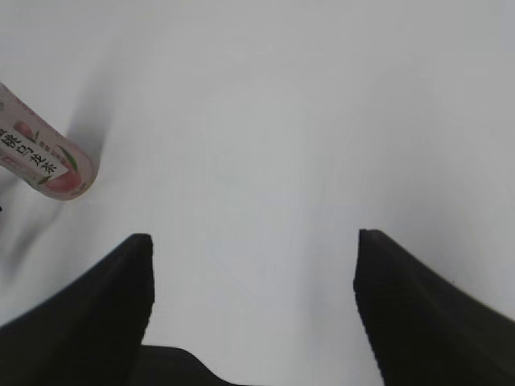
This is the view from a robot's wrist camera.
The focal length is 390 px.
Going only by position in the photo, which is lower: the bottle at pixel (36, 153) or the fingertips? the fingertips
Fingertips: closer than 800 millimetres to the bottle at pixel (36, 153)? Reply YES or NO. YES
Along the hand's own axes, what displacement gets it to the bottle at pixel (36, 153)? 202 millimetres to the left, 61 millimetres down and 258 millimetres forward
